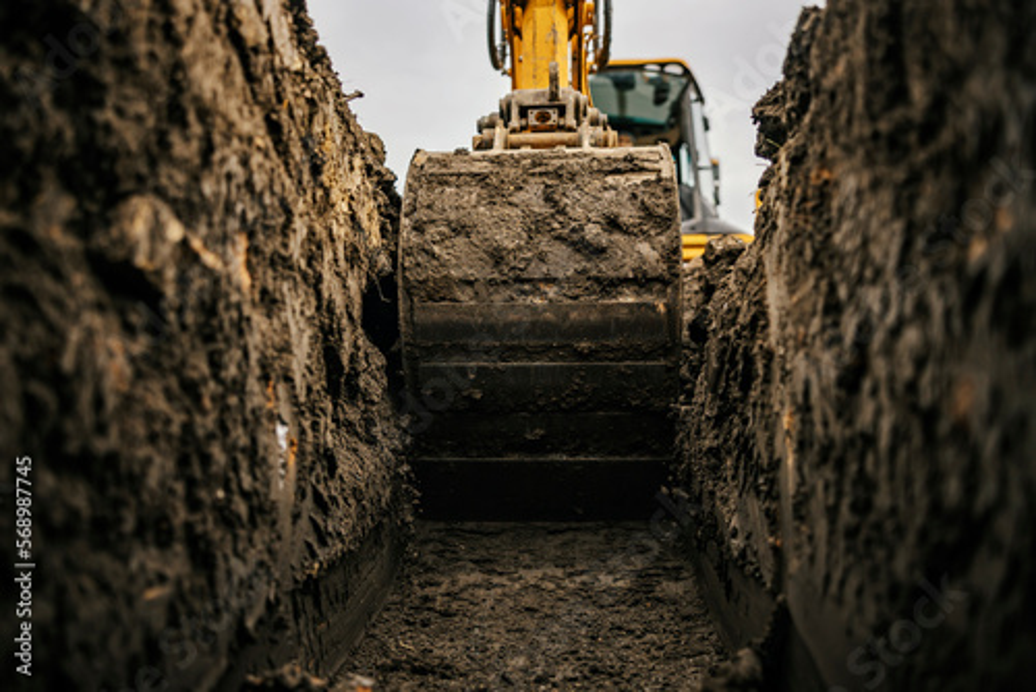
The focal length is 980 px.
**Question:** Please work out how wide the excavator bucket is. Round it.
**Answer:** 0.7 m

